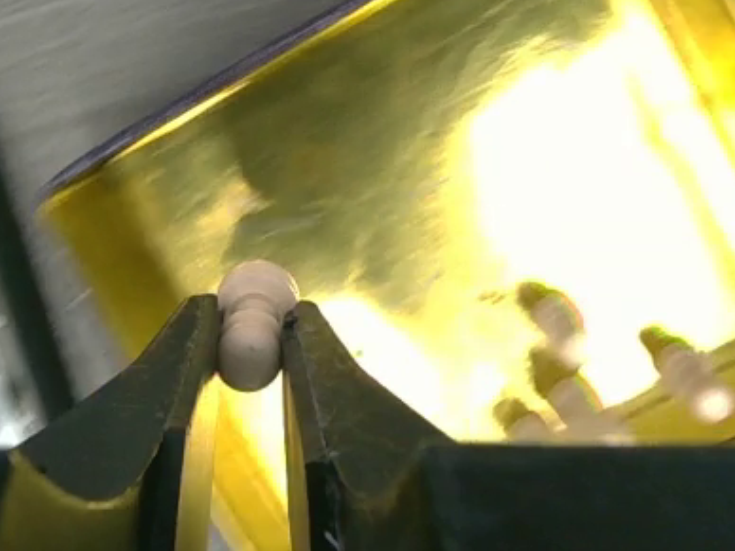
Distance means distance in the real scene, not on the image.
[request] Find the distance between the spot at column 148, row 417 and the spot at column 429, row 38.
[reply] 17.1 cm
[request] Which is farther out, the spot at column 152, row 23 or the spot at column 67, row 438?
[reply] the spot at column 152, row 23
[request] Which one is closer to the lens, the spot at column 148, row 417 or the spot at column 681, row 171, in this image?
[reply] the spot at column 148, row 417
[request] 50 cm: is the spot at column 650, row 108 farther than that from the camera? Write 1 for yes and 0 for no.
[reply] 0
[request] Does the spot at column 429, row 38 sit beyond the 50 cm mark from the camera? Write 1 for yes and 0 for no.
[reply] 0
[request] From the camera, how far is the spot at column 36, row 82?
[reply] 23.5 cm
